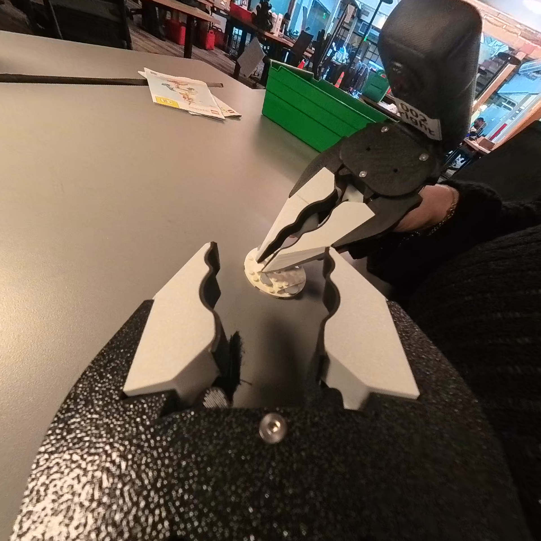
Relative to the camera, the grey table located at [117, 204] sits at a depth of 21.1 centimetres.
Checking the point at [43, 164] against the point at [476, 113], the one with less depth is the point at [43, 164].
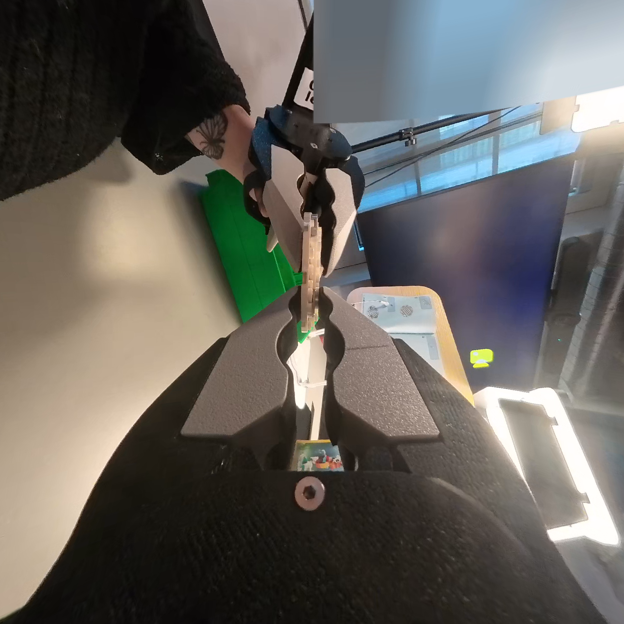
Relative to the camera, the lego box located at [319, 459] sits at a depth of 52.9 centimetres.
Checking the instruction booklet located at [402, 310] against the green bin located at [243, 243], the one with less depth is the green bin.
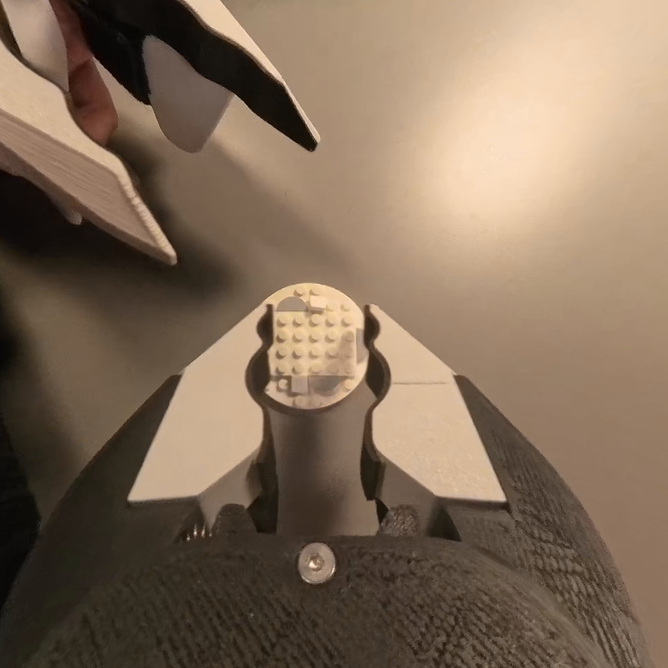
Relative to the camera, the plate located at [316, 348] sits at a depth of 15.8 centimetres.
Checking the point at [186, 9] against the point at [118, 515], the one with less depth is the point at [118, 515].
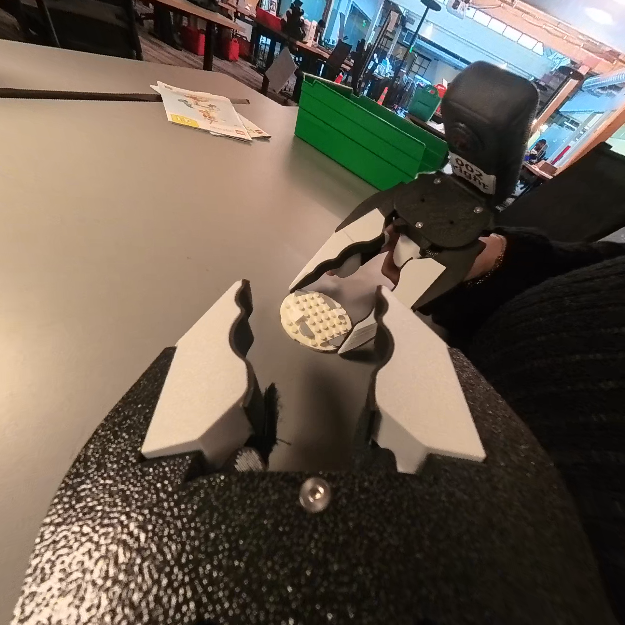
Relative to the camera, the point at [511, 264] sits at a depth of 26.4 centimetres.
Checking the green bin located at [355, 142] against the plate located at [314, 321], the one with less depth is the plate.
